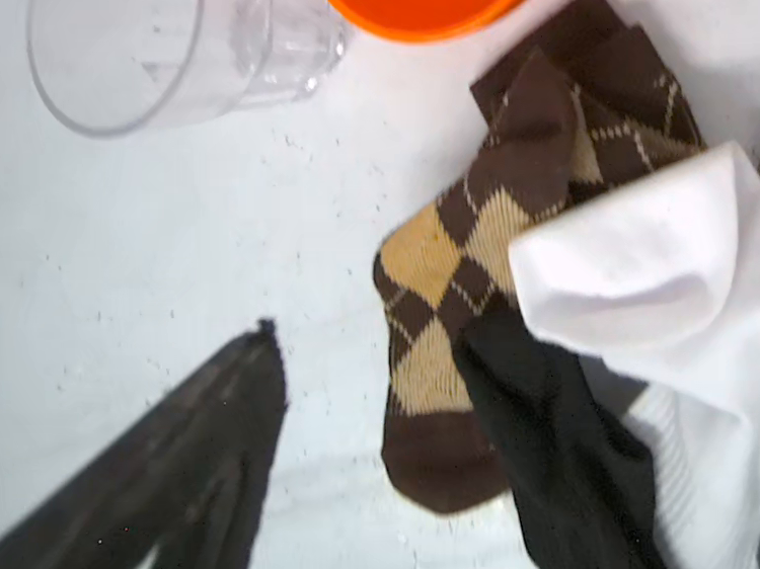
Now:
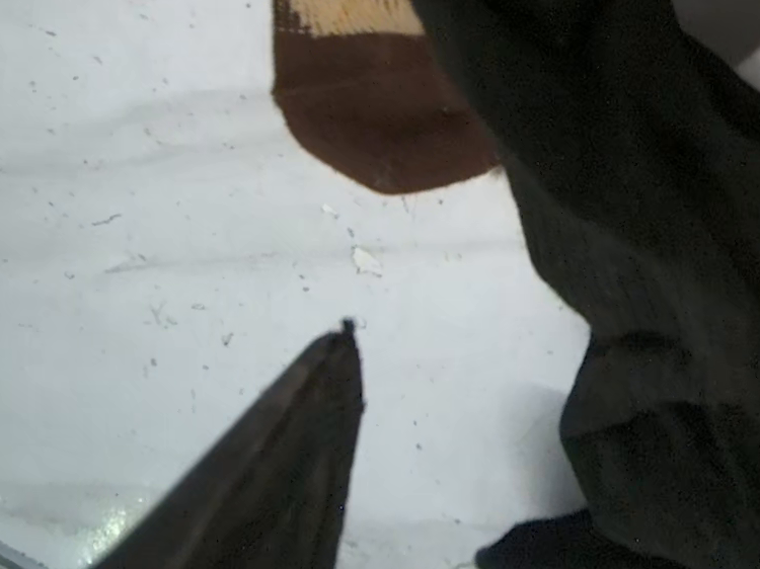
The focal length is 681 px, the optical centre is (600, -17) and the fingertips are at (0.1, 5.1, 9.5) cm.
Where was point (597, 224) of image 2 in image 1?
[554, 505]
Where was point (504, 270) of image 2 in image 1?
out of view
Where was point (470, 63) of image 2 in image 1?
[494, 424]
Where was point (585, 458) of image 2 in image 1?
out of view
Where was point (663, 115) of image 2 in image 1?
[586, 447]
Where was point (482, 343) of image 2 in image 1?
out of view
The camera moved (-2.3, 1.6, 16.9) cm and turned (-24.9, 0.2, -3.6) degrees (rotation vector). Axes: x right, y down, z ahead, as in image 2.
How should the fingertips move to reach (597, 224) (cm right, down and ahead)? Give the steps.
In image 1: (554, 505)
Lens distortion: small, but non-square pixels can throw off triangulation
Depth by eye ≈ 10.6 cm
Right of the camera ≈ -0.1 cm
Down from the camera ≈ 3.5 cm
Offset = (right, down, depth) − fingertips = (-0.1, 3.5, 10.6) − (0.1, 5.1, 9.5) = (-0.2, -1.6, 1.1) cm
Is that point where the fingertips would close? no
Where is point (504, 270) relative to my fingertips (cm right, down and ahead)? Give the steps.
In image 1: out of view, so can't triangulate
Depth by eye ≈ 16.2 cm
Right of the camera ≈ -2.3 cm
Down from the camera ≈ 6.4 cm
Offset = (right, down, depth) − fingertips = (-2.3, 6.4, 16.2) − (0.1, 5.1, 9.5) = (-2.4, 1.3, 6.7) cm
Is that point where the fingertips would close? no
